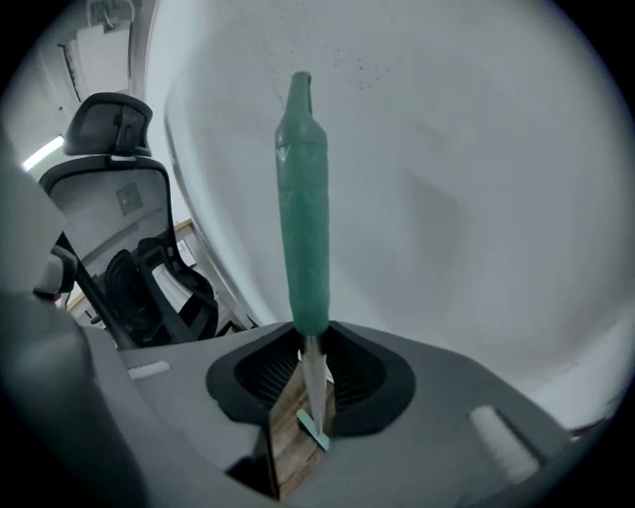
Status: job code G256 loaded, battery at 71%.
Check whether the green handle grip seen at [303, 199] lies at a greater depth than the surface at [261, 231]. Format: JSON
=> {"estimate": false}
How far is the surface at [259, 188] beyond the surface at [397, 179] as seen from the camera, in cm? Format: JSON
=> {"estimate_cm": 9}
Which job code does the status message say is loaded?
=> Job code G256
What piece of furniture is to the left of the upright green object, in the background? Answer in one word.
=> Chair
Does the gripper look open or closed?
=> I can't tell for sure, because no pair of gripper jaws is clearly visible.
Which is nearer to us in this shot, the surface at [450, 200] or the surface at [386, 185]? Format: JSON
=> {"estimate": "surface at [450, 200]"}
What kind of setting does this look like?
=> An indoor room, likely an office
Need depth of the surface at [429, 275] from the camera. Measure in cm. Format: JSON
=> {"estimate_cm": 10}
